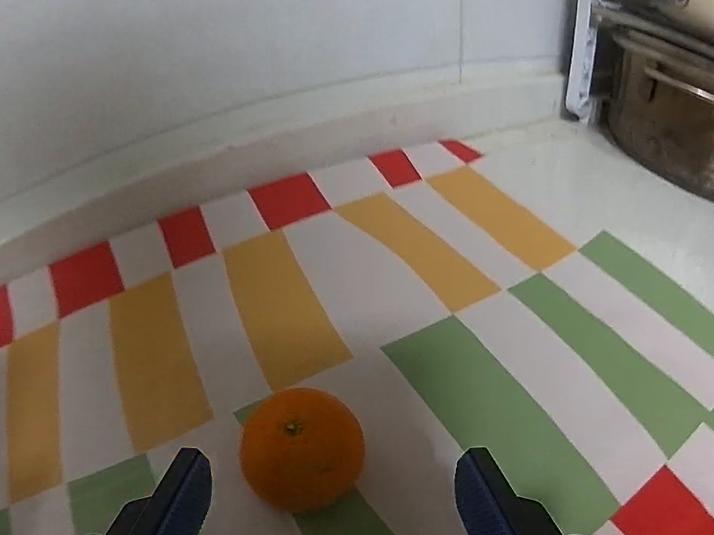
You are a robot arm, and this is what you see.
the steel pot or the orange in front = orange
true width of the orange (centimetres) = 4.1
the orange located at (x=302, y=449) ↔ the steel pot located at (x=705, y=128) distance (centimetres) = 37.0
